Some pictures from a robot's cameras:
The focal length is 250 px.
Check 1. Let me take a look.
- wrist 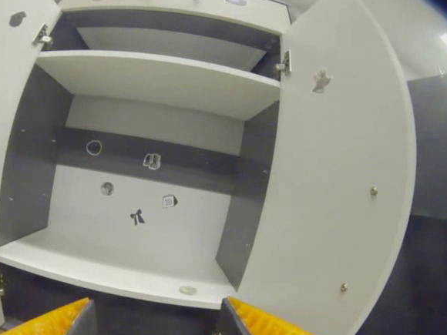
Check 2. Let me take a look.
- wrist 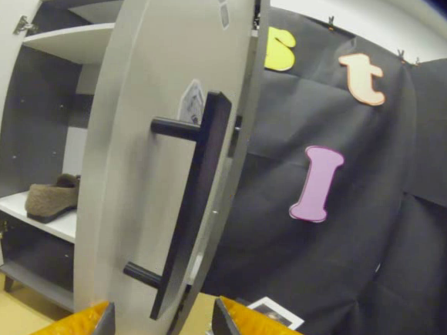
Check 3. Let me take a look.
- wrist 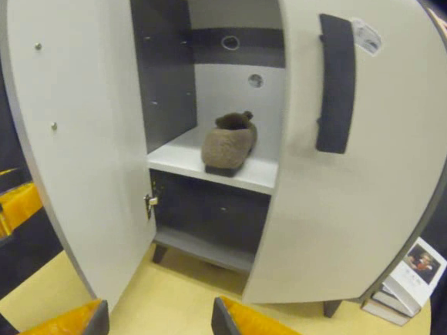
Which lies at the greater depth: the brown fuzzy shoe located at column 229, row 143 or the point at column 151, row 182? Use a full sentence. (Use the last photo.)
In terms of distance to the camera, between the brown fuzzy shoe located at column 229, row 143 and the point at column 151, row 182 the larger belongs to the point at column 151, row 182.
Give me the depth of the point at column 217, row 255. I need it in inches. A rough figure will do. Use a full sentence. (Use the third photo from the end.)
The point at column 217, row 255 is at a depth of 25 inches.
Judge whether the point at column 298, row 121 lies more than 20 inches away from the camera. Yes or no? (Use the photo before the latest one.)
yes
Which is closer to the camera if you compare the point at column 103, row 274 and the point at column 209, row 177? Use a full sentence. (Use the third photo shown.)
Of the point at column 103, row 274 and the point at column 209, row 177, nearest the camera position is the point at column 103, row 274.
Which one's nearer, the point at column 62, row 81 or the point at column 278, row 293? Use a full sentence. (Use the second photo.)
Comparing the point at column 62, row 81 and the point at column 278, row 293, the smaller distance from the camera belongs to the point at column 62, row 81.
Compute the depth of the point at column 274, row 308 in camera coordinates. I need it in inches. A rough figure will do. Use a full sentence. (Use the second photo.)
The estimated depth of the point at column 274, row 308 from the camera is 23 inches.
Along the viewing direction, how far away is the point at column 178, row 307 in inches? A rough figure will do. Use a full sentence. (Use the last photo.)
Seen from the camera, the point at column 178, row 307 lies at a depth of 17 inches.
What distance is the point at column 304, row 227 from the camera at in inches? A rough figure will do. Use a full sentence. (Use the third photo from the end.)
The point at column 304, row 227 appears at a camera distance of 11 inches.
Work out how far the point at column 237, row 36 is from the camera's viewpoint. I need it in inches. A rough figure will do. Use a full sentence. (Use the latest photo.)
The picture puts the point at column 237, row 36 at a depth of 22 inches.
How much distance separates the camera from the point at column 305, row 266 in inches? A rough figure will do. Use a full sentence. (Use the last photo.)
The point at column 305, row 266 is at a depth of 13 inches.
